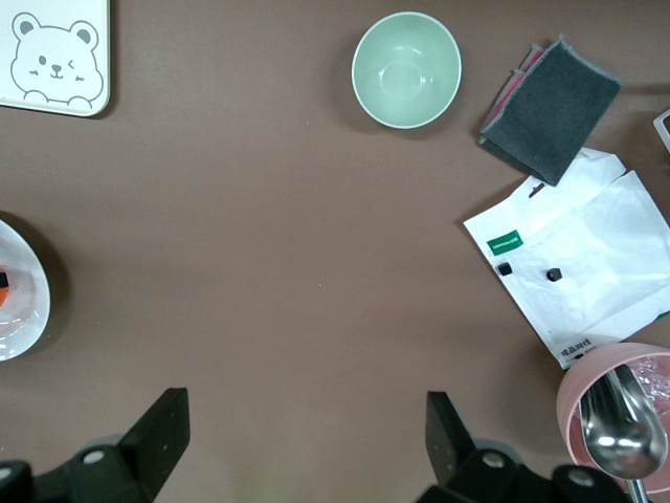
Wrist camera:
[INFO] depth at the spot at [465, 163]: 51.7 centimetres
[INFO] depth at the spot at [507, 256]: 53.6 centimetres
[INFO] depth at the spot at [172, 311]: 57.9 centimetres
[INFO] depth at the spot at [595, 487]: 9.2 centimetres
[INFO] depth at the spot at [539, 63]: 47.5 centimetres
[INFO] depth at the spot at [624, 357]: 48.4 centimetres
